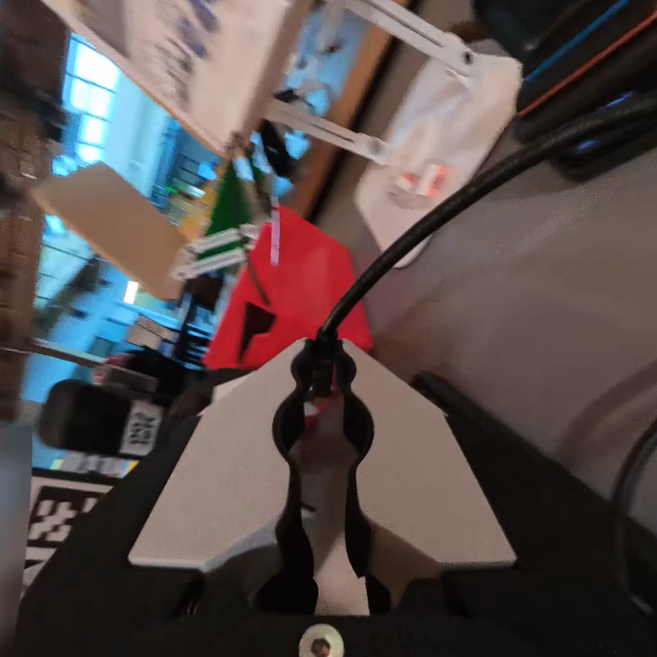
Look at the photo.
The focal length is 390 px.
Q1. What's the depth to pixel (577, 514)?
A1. Estimated at 131 mm.

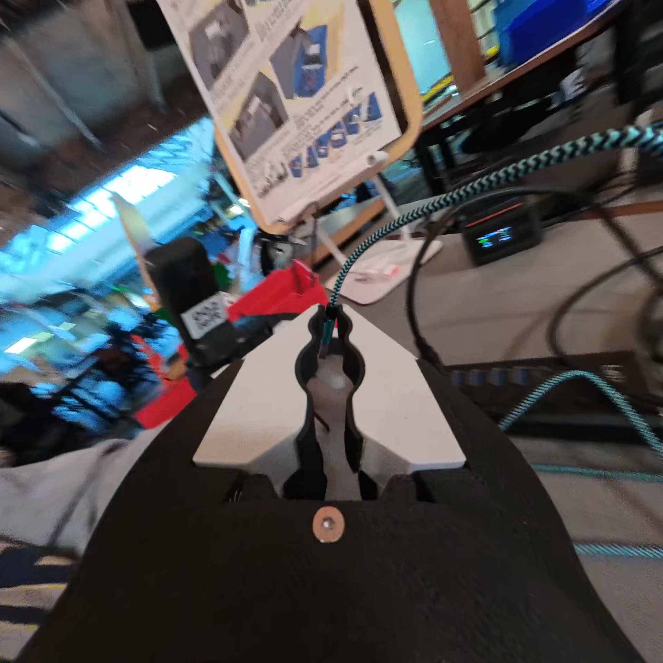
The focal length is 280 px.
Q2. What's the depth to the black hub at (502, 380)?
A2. Estimated at 190 mm.

